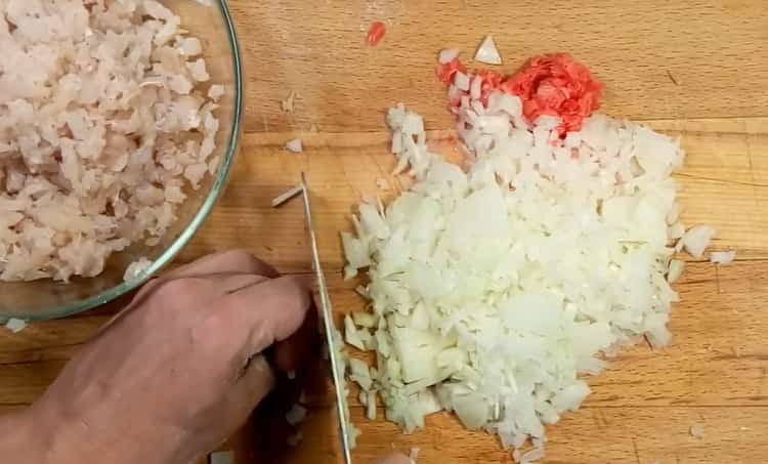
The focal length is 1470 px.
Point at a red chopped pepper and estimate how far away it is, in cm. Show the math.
Location: (540, 88)
Edges: (437, 72), (599, 96)
Size in pixels = √((599 - 437)² + (96 - 72)²) = 164 px
True size ≈ 9.2 cm
Depth = focal length · true size / size in pixels = 1470 · 9.2 / 164 = 82.5 cm
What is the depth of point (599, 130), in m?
0.82
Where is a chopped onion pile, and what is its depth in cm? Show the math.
Location: (513, 265)
Edges: (366, 404), (657, 133)
Size in pixels = √((657 - 366)² + (404 - 133)²) = 398 px
True size ≈ 21.6 cm
Depth = focal length · true size / size in pixels = 1470 · 21.6 / 398 = 79.8 cm
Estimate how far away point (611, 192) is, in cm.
81.1
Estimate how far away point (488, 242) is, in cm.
78.9
